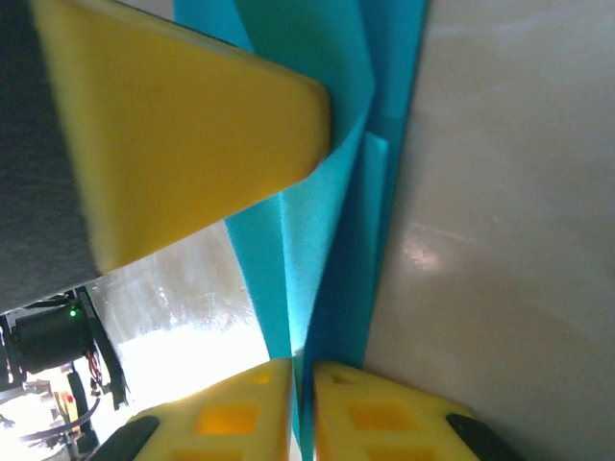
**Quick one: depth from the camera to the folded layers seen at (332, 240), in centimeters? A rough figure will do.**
8 cm

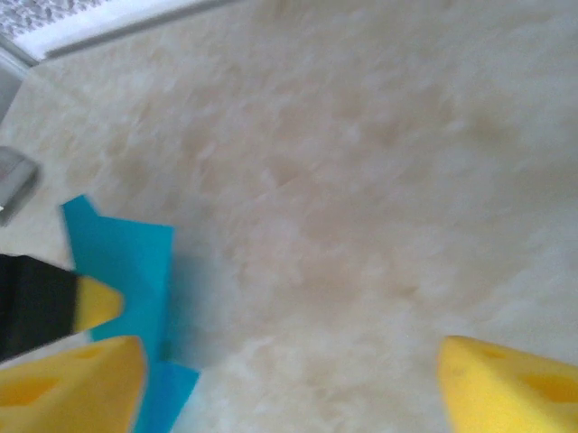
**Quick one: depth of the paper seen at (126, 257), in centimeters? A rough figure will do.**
27 cm

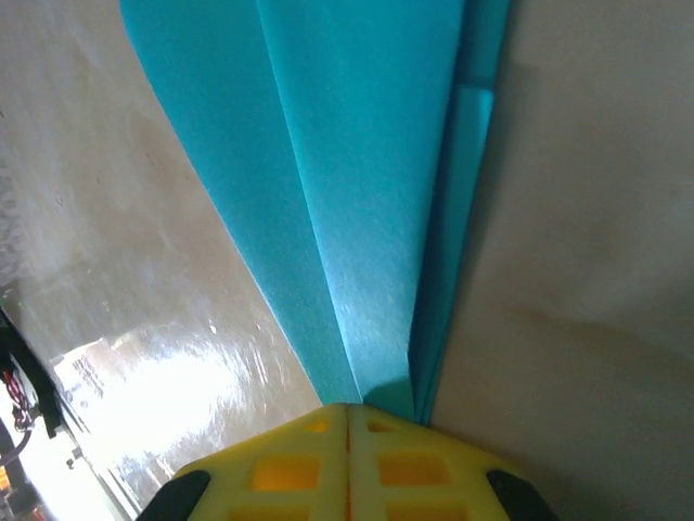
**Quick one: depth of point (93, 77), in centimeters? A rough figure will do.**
12 cm

